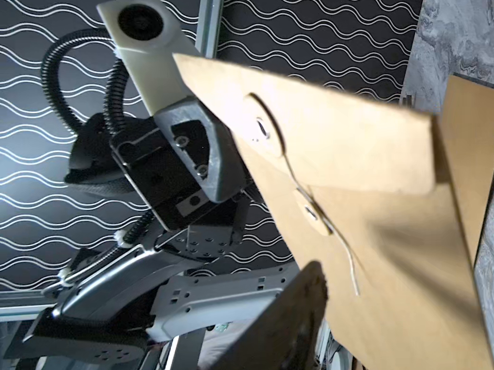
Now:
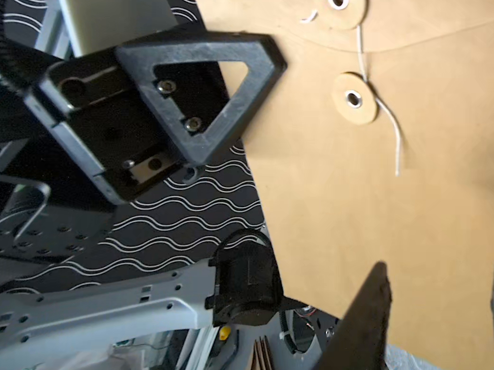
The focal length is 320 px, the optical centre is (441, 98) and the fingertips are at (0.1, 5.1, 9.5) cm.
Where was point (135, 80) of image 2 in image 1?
[166, 138]
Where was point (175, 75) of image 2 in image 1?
[186, 131]
